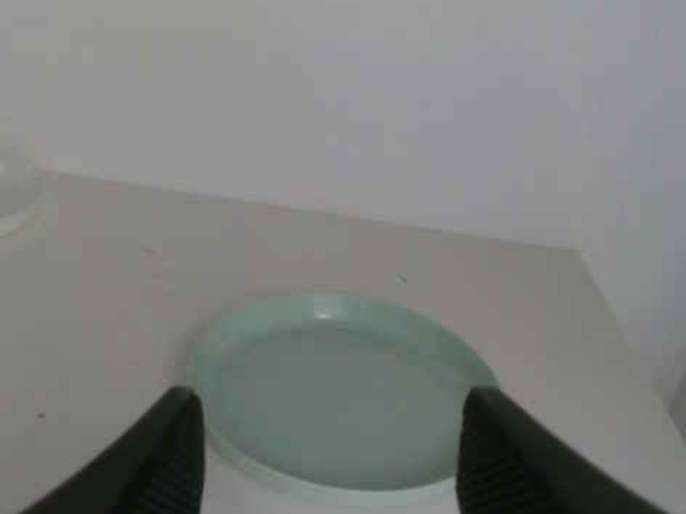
- What is the direct line distance between the green bowl at pixel (339,392) and point (269,230)? Reply in plain English.
- 23.0 cm
- Point (291,125) or the green bowl at pixel (339,392): which one is farther away from the camera? Reply in plain English.
- Point (291,125).
- For this photo, is point (635,321) or point (269,230) closer to the camera? Reply in plain English.
- I'd say point (269,230).
- What depth does the camera see point (98,339) at? Reply in plain English.
- Approximately 41.8 cm.
- Seen from the camera, which is farther off, point (57,73) or point (438,315)? Reply in plain English.
- I'd go with point (57,73).
- How much distance separates the camera from point (505,76)? Reply in plain English.
- Estimated at 59.0 cm.
- How much distance lies between point (505,76) and point (438,315), point to point? Reply in plain English.
- Just about 23.1 cm.
